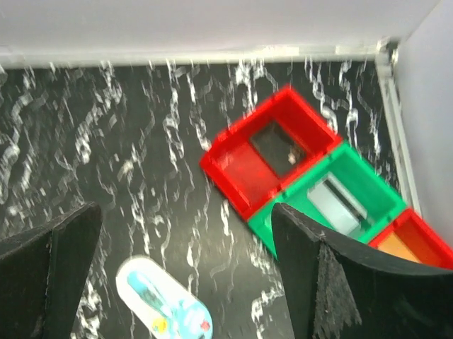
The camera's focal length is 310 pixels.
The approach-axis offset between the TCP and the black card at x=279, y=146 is 28.9 centimetres.
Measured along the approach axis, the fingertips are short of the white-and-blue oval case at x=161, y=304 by 6.1 centimetres.
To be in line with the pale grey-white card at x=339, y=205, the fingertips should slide 23.4 centimetres to the right.
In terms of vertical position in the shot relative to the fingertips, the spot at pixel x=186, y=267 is further down.
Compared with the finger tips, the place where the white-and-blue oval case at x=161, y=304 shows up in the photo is lower.
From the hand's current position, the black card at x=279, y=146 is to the right.
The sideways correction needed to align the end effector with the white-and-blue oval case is 4.9 centimetres to the left.
